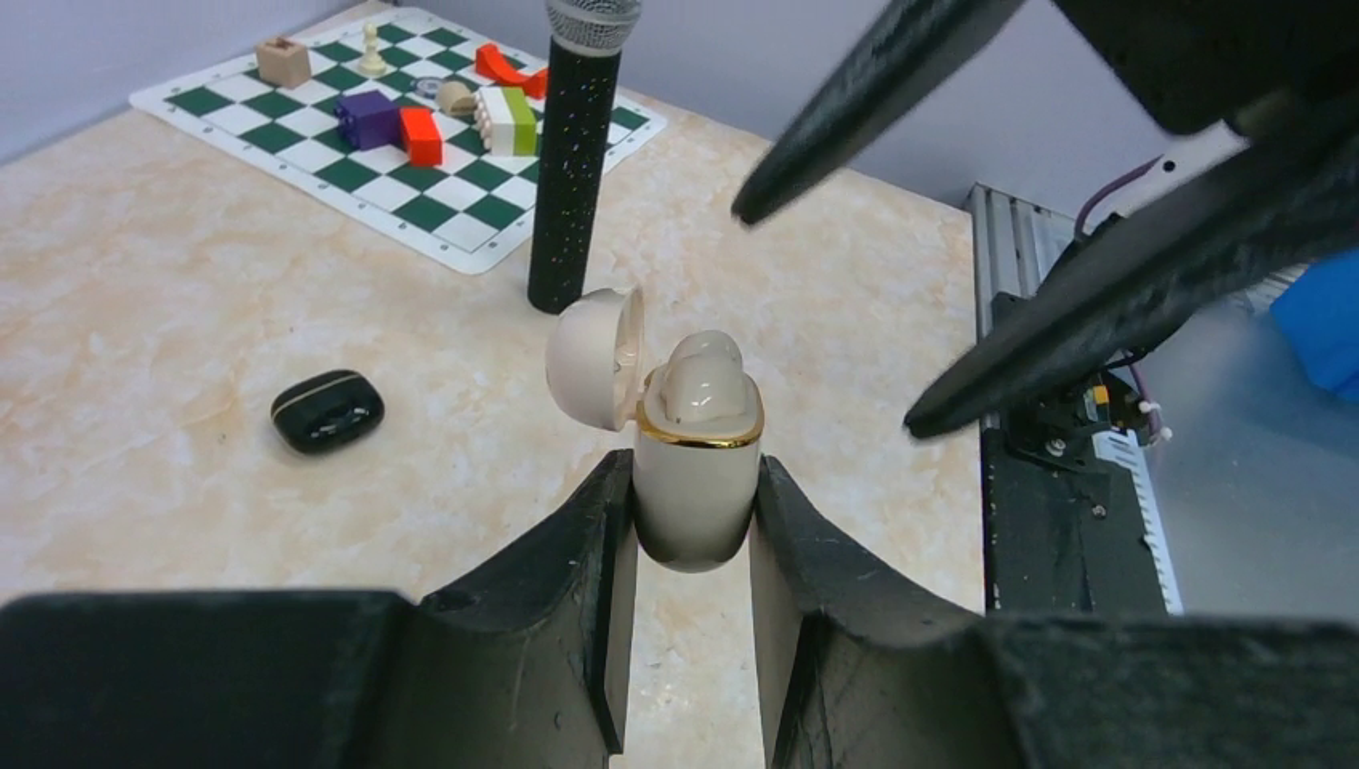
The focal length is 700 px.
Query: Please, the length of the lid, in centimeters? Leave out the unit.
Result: 2.2
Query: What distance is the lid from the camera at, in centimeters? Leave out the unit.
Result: 11.2
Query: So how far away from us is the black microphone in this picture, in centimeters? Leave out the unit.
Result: 38.2
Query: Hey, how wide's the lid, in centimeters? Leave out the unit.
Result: 1.6
